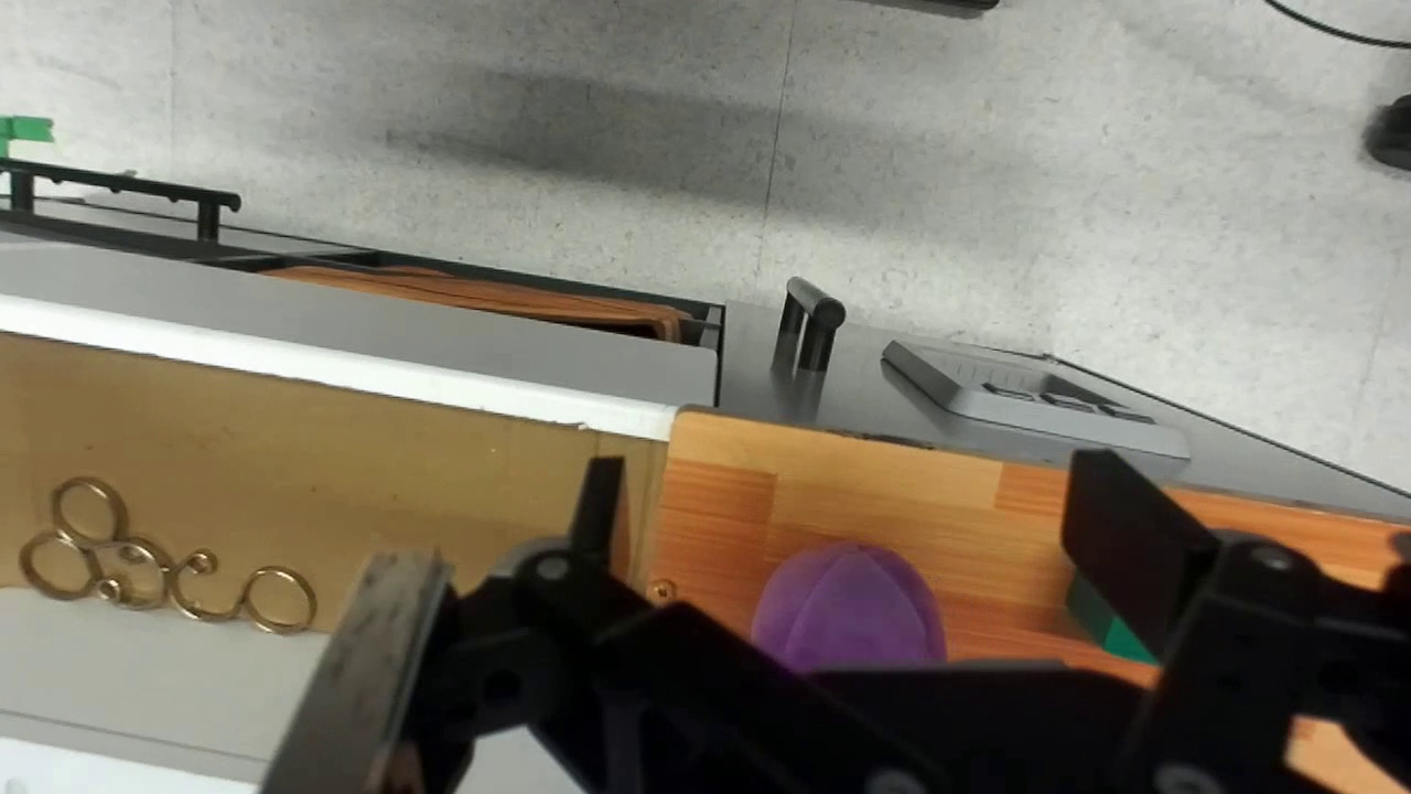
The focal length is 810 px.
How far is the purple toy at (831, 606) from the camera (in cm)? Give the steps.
True span: about 5.8 cm
Edges: (755, 611), (934, 600)
Apparent span = sqrt((934 - 755)^2 + (611 - 600)^2) = 179 px
Depth = focal length * true span / apparent span = 810 * 5.8 / 179 = 26.2 cm
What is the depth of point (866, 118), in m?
0.82
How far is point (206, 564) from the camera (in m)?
0.39
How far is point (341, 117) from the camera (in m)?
0.85
